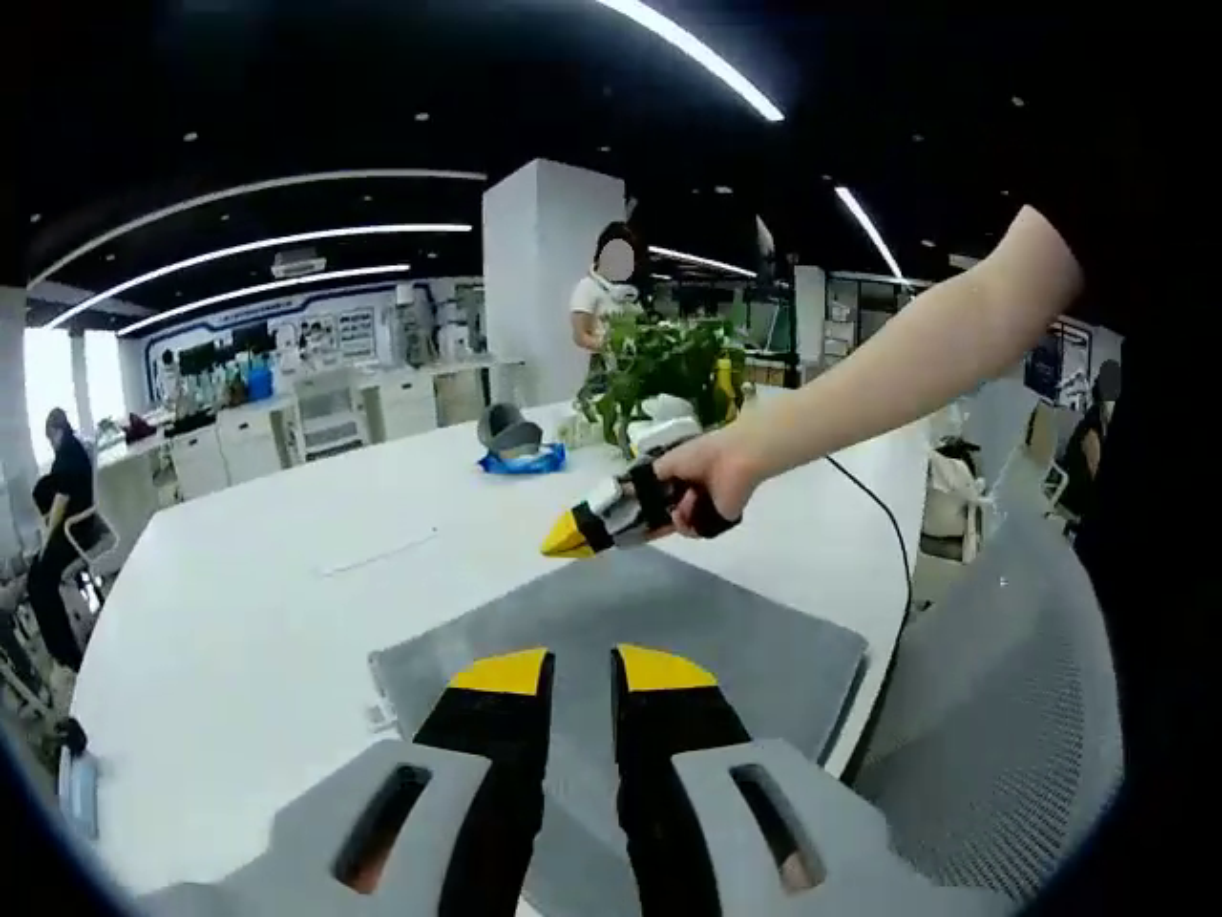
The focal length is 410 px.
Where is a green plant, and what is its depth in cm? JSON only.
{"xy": [652, 358], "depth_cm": 79.0}
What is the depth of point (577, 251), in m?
3.38
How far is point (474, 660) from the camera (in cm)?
33.7
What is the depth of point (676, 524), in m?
0.36
